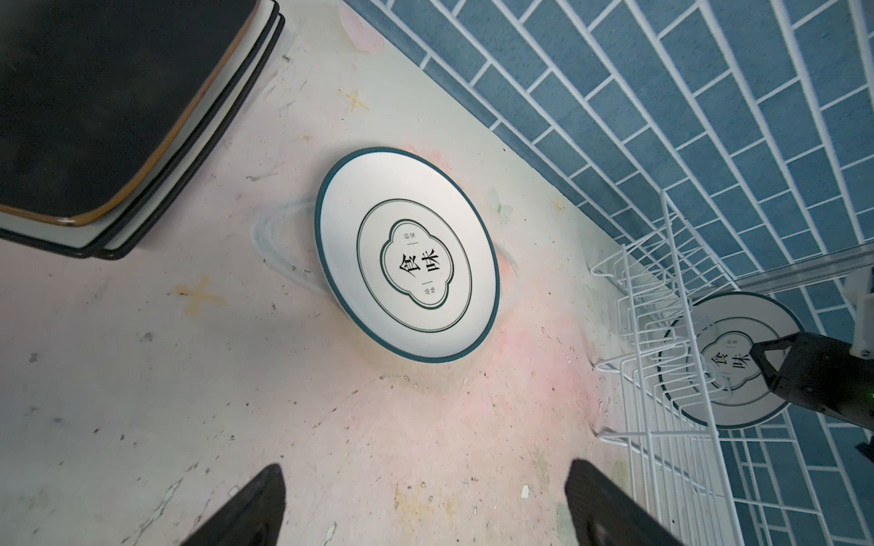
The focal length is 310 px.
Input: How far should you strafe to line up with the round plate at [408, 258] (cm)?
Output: Left: 1.2 cm
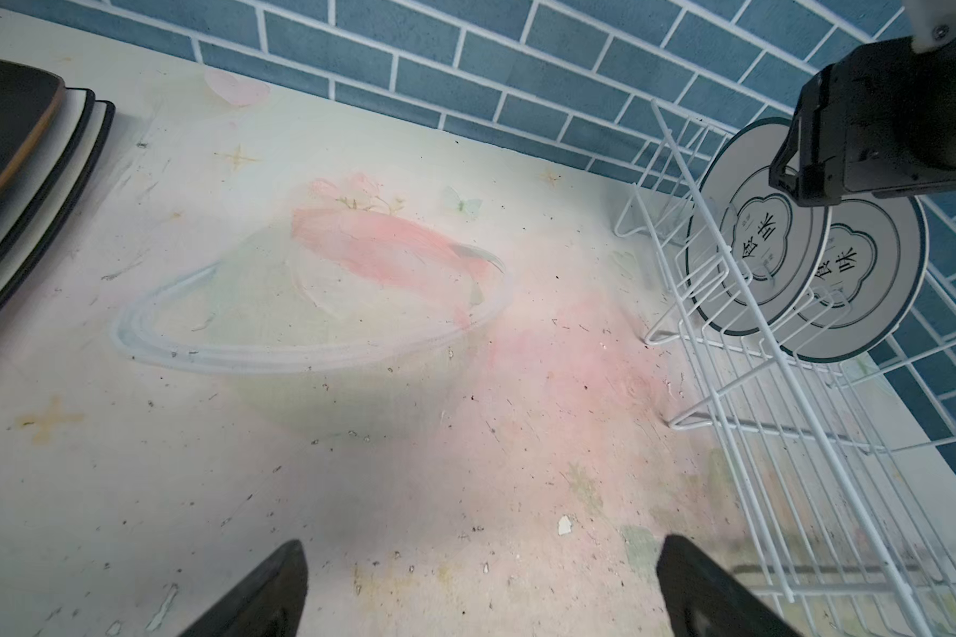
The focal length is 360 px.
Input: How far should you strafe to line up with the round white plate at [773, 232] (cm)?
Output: Right: 26.5 cm
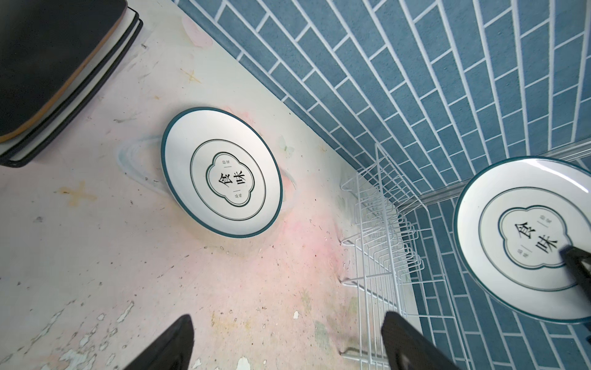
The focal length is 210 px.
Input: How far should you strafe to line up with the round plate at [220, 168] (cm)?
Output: Left: 9.3 cm
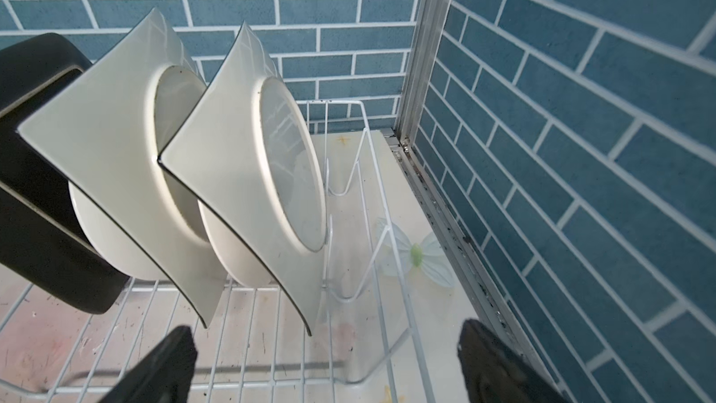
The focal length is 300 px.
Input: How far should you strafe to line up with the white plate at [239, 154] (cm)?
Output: Left: 5.2 cm
